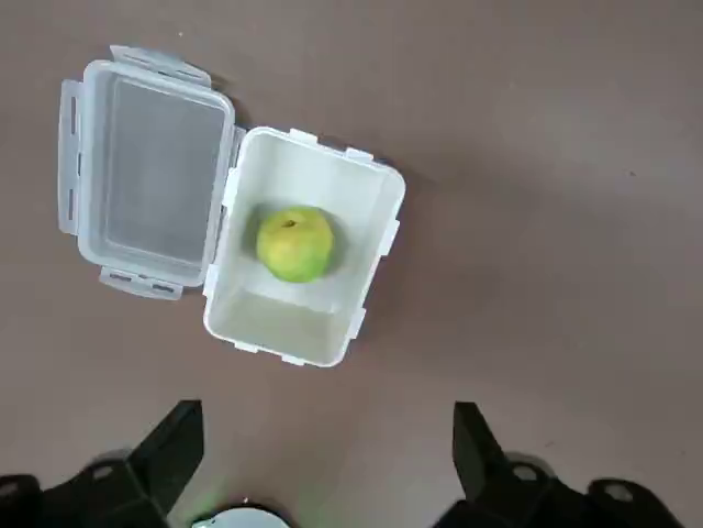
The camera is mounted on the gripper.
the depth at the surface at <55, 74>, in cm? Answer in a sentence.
I'd estimate 43.8cm.
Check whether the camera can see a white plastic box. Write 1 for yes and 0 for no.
1
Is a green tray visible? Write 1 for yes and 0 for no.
0
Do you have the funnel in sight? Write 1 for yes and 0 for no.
0
